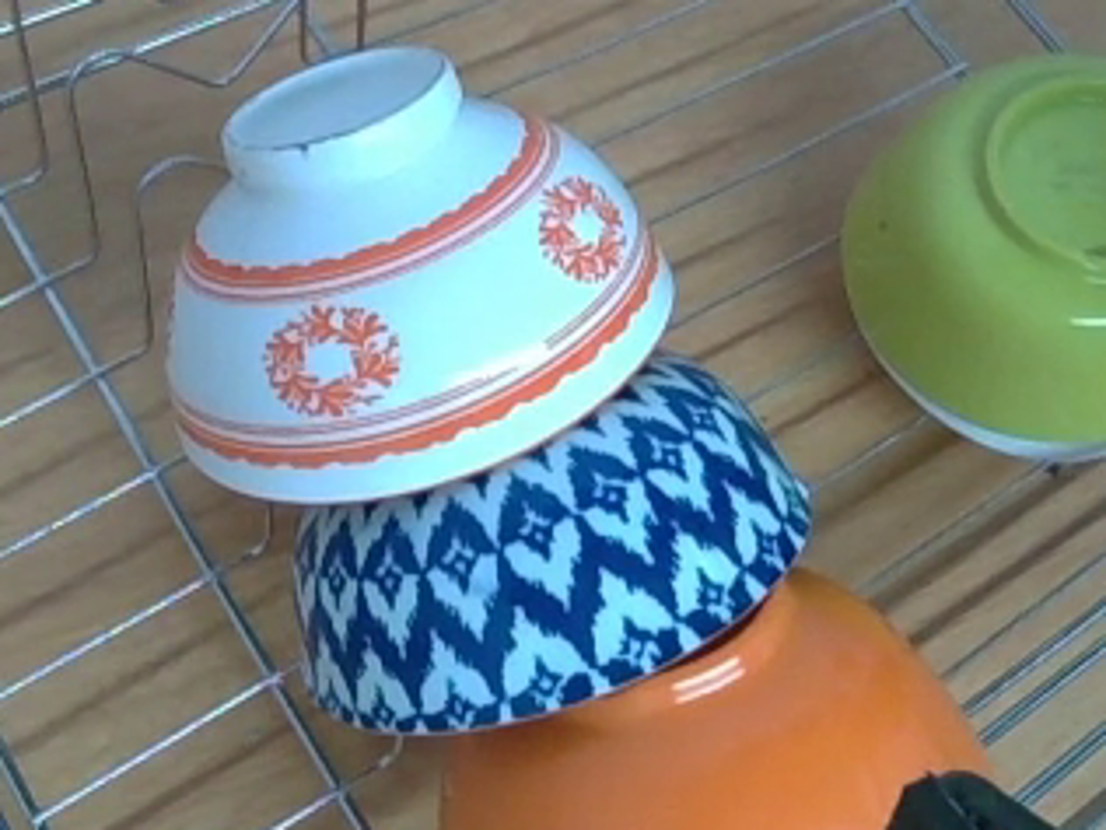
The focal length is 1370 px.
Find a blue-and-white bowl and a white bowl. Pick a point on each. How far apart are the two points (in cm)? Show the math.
Blue-and-white bowl: at (502, 597), depth ~ 24.9 cm
White bowl: at (421, 281), depth ~ 25.2 cm
Difference in the image plane ~ 5.9 cm
Depth difference = 25.2 - 24.9 = 0.3 cm
Straight-line distance = sqrt(difference in the image plane**2 + depth difference**2) = sqrt(5.9**2 + 0.3**2) = 5.9 cm
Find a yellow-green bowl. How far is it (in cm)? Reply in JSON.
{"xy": [1051, 239], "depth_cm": 34.4}
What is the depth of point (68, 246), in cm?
39.6
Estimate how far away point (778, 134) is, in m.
0.461
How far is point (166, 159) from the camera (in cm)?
41.4
